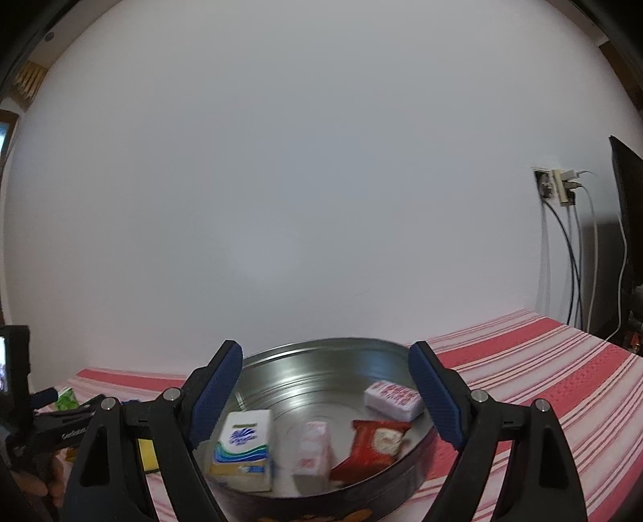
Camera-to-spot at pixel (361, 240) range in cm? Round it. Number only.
34
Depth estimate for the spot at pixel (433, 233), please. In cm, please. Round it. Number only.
33
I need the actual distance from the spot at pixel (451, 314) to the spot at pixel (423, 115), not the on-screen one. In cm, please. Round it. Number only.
31
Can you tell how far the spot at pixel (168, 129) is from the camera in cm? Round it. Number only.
31
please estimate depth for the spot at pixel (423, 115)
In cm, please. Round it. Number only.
28
